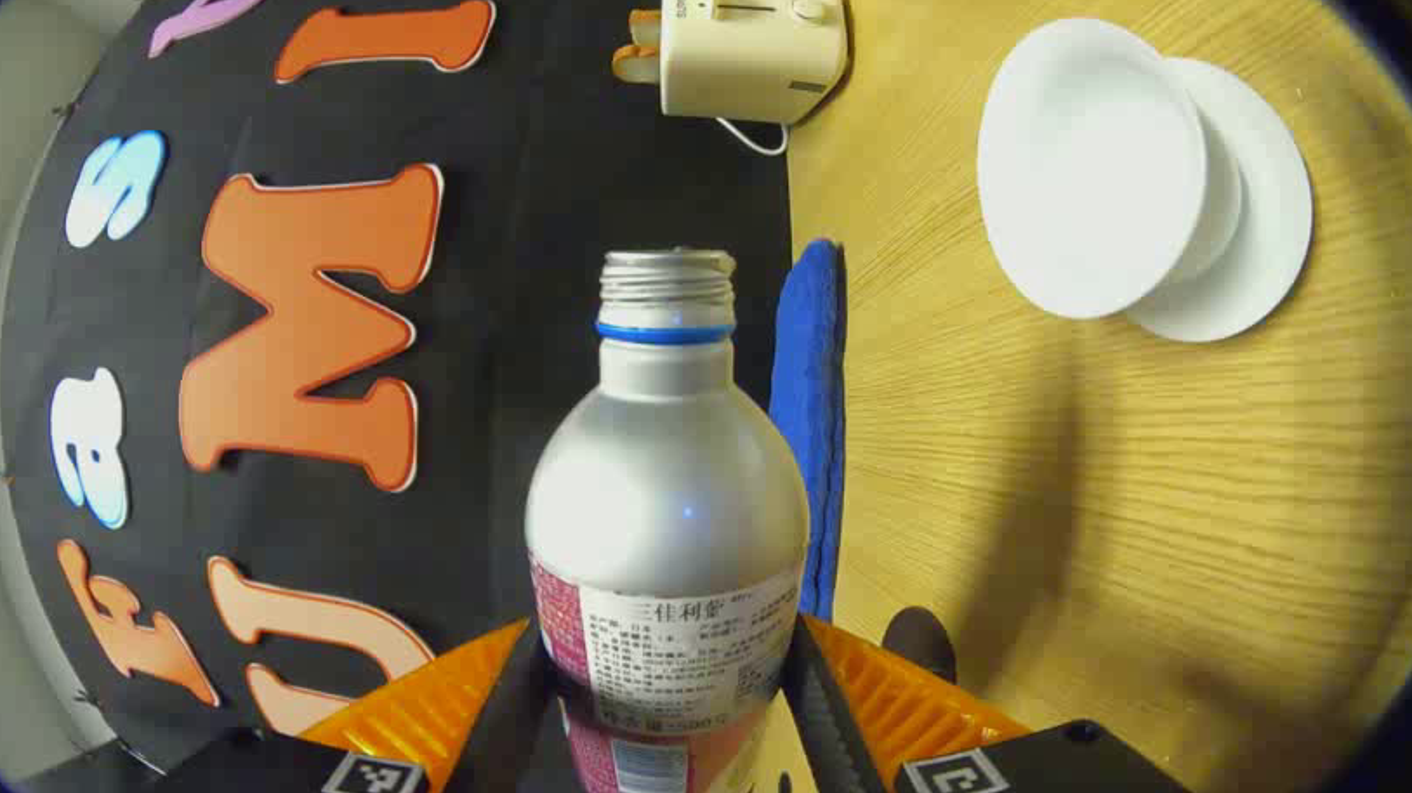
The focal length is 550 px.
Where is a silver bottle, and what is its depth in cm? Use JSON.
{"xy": [669, 498], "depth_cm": 9.5}
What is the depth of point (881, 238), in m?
0.35
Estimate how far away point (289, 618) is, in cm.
49.2
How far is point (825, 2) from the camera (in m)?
0.33
